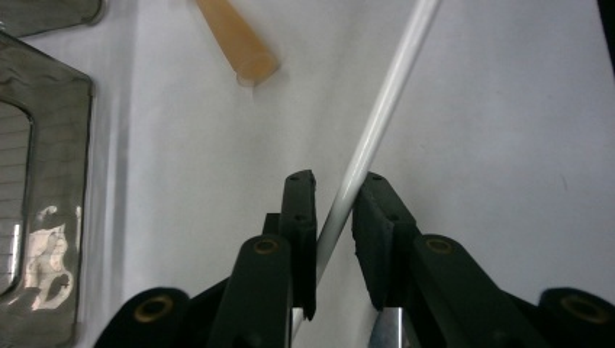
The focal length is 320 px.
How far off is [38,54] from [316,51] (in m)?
0.136

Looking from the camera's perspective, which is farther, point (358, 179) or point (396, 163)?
point (396, 163)

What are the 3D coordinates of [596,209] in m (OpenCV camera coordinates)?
(0.105, 0.013, 0.114)

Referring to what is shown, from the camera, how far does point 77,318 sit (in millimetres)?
158

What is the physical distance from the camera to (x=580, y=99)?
12.0 cm

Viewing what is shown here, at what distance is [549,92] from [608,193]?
0.141ft

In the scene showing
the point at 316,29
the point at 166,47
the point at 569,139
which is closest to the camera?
the point at 569,139

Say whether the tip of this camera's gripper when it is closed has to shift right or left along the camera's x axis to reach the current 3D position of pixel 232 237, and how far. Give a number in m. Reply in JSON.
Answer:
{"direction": "left", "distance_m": 0.044}

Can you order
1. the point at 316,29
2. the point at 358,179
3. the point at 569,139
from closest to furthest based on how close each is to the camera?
the point at 358,179 → the point at 569,139 → the point at 316,29

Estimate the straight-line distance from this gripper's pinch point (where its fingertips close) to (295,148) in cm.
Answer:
4.1

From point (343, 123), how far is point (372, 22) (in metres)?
0.050

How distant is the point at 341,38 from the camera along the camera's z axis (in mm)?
148

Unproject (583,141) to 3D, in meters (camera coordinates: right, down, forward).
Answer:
(0.104, -0.012, 0.118)

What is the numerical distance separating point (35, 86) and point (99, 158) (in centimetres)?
4.4

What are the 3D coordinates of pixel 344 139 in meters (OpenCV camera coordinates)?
(0.017, -0.015, 0.141)

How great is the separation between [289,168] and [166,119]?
7.5cm

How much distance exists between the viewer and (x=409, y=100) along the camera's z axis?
0.446 ft

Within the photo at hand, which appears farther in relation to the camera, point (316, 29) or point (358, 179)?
point (316, 29)

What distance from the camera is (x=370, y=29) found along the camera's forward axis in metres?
0.146

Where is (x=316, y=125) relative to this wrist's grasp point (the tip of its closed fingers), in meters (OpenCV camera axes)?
(-0.005, -0.030, 0.032)

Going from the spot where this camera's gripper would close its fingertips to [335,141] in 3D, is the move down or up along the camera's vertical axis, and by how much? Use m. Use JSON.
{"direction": "up", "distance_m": 0.022}

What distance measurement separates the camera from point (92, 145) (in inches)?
6.86

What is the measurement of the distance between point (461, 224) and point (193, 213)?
121 mm

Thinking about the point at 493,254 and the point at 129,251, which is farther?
the point at 129,251

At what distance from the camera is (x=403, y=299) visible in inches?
2.94

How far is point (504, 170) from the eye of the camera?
0.123m

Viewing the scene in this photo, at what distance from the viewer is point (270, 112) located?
15.2 centimetres
